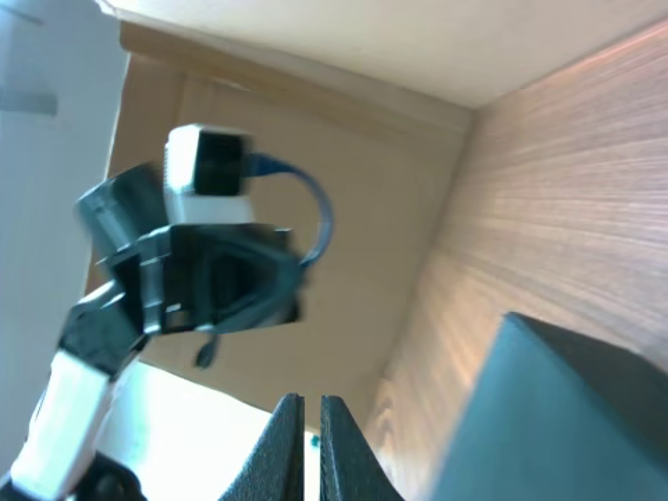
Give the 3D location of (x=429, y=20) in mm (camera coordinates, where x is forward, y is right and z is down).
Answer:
(523, 110, -266)

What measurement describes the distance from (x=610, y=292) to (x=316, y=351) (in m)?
0.750

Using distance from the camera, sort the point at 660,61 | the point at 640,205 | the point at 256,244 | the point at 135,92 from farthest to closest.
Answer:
the point at 135,92 → the point at 660,61 → the point at 640,205 → the point at 256,244

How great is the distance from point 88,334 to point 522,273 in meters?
0.400

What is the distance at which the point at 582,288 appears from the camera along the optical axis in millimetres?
349

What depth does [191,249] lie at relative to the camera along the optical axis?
263 mm

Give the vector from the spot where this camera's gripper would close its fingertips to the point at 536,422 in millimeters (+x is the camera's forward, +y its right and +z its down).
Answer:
(111, 95, 42)

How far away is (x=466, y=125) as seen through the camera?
0.885 metres

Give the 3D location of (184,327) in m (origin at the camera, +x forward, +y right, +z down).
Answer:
(0.271, -0.091, 0.047)

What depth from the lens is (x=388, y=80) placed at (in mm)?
848

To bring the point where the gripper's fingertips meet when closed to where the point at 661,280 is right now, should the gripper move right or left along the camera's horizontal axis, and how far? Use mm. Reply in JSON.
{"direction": "right", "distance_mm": 196}

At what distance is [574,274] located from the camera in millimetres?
365

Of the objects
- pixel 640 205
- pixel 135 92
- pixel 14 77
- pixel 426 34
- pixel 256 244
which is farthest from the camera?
pixel 14 77

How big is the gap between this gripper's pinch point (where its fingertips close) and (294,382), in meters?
0.965

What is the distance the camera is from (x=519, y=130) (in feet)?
1.922

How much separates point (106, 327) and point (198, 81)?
71.4cm

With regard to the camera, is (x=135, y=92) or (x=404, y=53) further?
(x=135, y=92)

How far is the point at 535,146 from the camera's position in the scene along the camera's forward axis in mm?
518

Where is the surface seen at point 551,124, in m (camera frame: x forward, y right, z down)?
(0.493, 0.233, -0.135)

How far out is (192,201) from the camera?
0.927 ft

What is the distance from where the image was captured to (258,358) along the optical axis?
3.345 ft

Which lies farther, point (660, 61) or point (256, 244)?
point (660, 61)

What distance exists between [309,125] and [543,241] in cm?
59.7

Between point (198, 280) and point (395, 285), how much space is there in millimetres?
734

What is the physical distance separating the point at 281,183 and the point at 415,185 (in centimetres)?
27.5

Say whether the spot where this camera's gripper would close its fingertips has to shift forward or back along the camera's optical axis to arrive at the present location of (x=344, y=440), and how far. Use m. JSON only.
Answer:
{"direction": "back", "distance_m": 0.023}

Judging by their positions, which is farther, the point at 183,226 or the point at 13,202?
the point at 13,202
